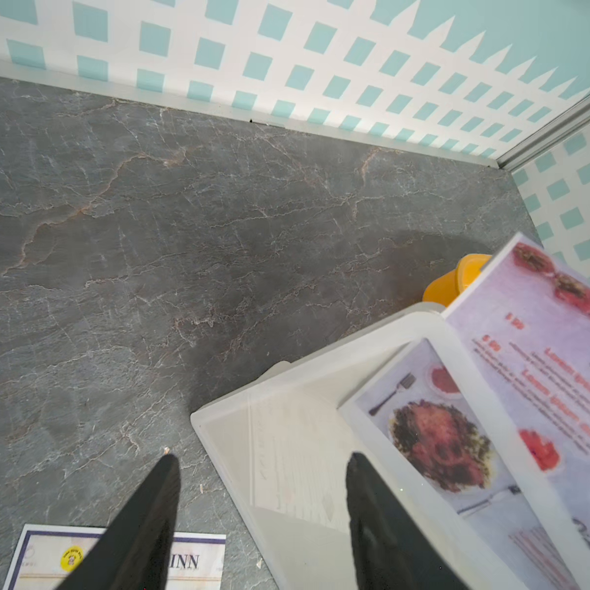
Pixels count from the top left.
1. In the end effector's frame, what's the up/down move from the current aim to the white menu holder at pixel <293, 517>?
down by 145 mm
2. Is the white menu holder at pixel <293, 517> right of the gripper or left of it?
right
3. How much reach is still needed along the approach axis to get level with the white menu holder at pixel <293, 517>?
72 mm
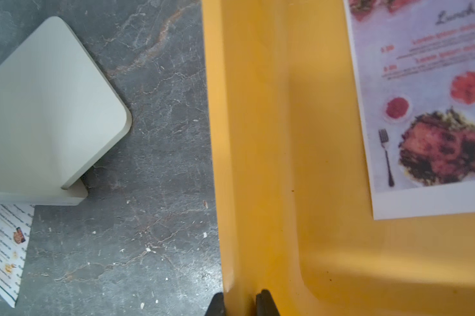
4. In the end effector's frame, what's the up/down move from the current aim to the white menu holder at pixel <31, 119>?
up by 45 mm
5. Is the yellow tray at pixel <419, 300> right of the gripper or left of it?
right
6. How much reach is still needed along the approach axis to get level with the yellow tray?
28 mm
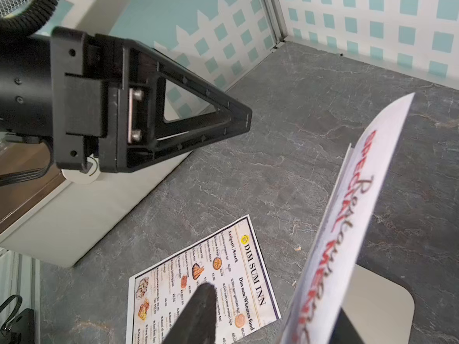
7. Is the paper at pixel <222, 261> right of the gripper or left of it?
left
8. How much reach is still needed along the approach axis to get level with the paper at pixel <222, 261>?
205 mm
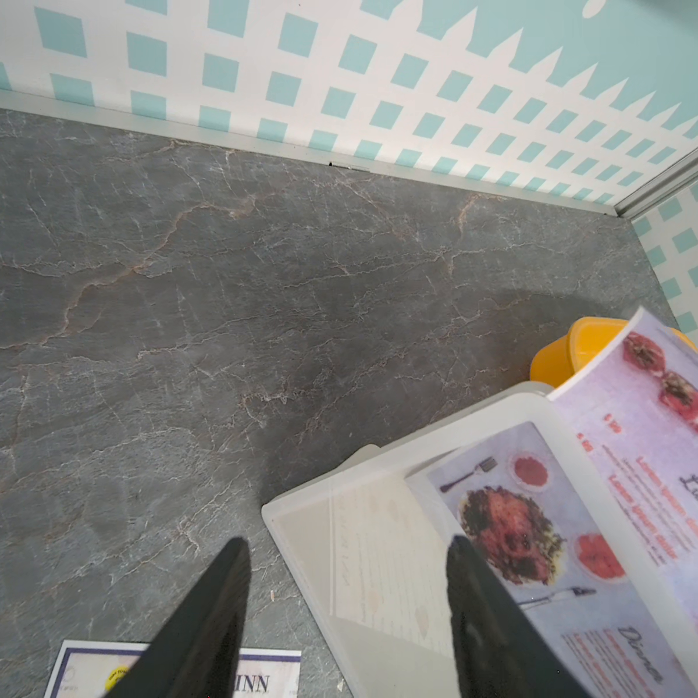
9. How much reach is still needed along the approach axis to get level with the white menu holder at pixel <349, 585>?
82 mm
